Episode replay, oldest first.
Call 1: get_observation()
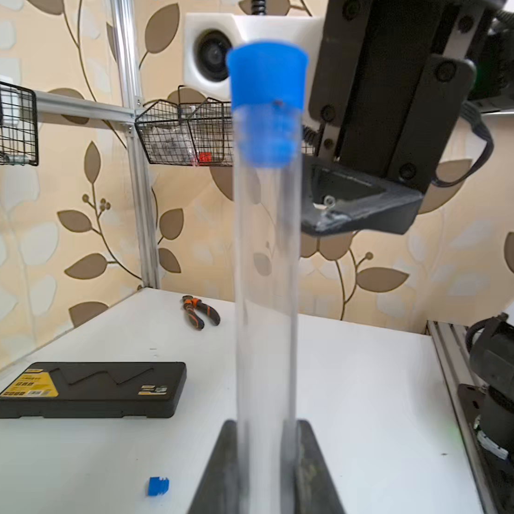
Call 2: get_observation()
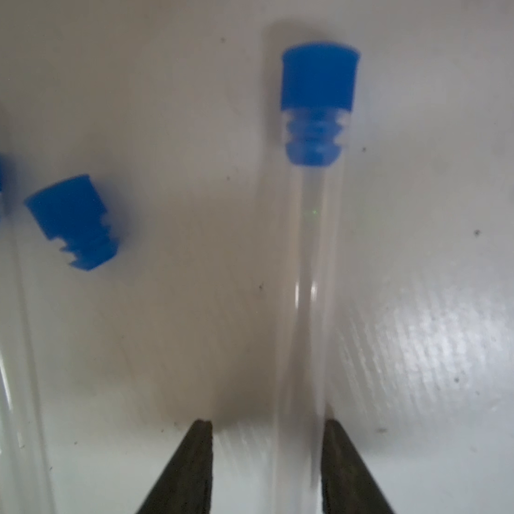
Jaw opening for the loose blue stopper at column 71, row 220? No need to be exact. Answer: About 16 mm across.
